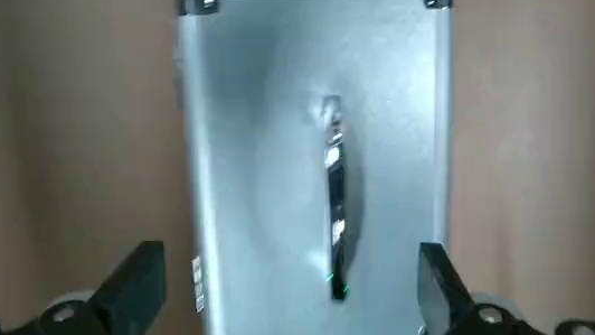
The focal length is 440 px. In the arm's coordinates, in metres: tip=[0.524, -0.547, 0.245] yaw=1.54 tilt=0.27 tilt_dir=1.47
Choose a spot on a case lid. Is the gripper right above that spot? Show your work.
Case lid: pixel (271, 169)
Going straight down, the gripper lands at: (262, 177)
Gap right in the image ≈ 0.005 m
Gap up in the image ≈ 0.003 m
Image right, in the arm's axes = (cos(yaw), sin(yaw)) = (cos(1.54), sin(1.54)) = (0.031, 1.000)
Image up, in the arm's axes = (-sin(yaw), cos(yaw)) = (-1.000, 0.031)
Move = gap right × image right + gap up × image up = 0.005 × (0.031, 1.000) + 0.003 × (-1.000, 0.031) = (-0.003, 0.005) m
Goal = tip + move = (0.524, -0.547) + (-0.003, 0.005) = (0.521, -0.542) m
Length of the move = √((-0.003)² + 0.005²) = 0.006 m
Lined up (within 0.02 m)? 0.006 < 0.02, so yes
